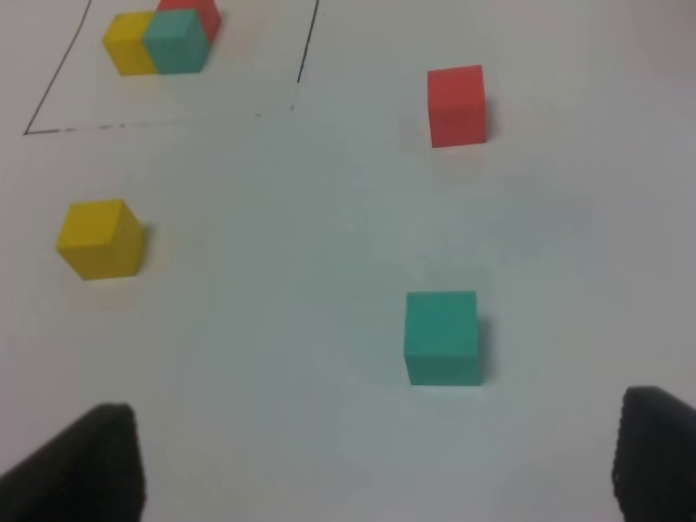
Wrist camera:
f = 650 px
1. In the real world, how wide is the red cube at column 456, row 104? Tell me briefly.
1.6 inches or so.
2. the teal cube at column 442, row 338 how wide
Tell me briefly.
I'd estimate 1.6 inches.
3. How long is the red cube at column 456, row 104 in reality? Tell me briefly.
Around 2.2 inches, longest side.
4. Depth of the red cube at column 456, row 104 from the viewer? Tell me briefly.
Looks like 18.3 inches.
